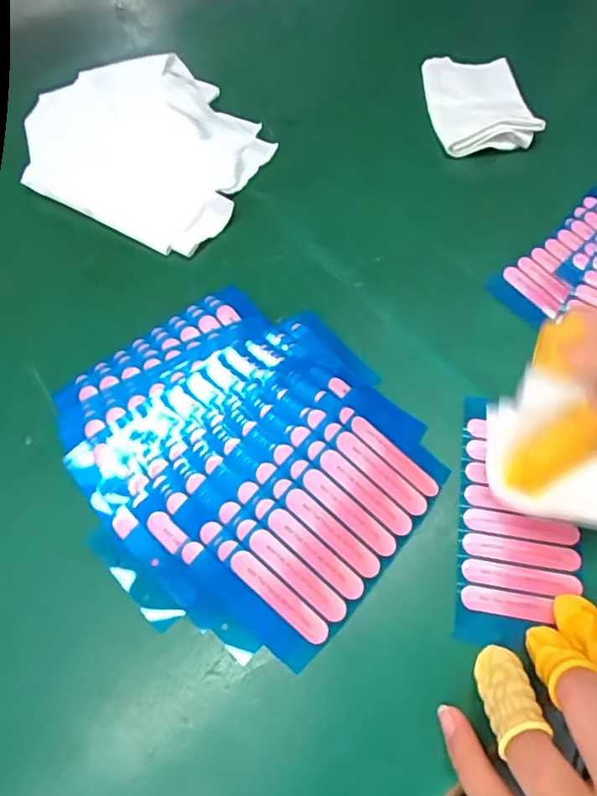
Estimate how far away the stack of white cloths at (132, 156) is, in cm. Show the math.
Edge pixels: (40, 95), (230, 220)
Real size ~ 15.5 cm
Size in the image = sqrt((230 - 40)**2 + (220 - 95)**2) = 227 px
Focal length ~ 560 px
Distance from the camera = focal length * real size / size in the image = 560 * 15.5 / 227 = 38.2 cm
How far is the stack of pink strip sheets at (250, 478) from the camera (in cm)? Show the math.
Edge pixels: (87, 370), (338, 630)
Real size ~ 17.6 cm
Size in the image = sqrt((338 - 87)**2 + (630 - 370)**2) = 361 px
Distance from the camera = focal length * real size / size in the image = 560 * 17.6 / 361 = 27.3 cm
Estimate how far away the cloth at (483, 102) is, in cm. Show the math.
Edge pixels: (430, 120), (544, 121)
Real size ~ 8.1 cm
Size in the image = sqrt((544 - 430)**2 + (121 - 120)**2) = 114 px
Distance from the camera = focal length * real size / size in the image = 560 * 8.1 / 114 = 39.8 cm
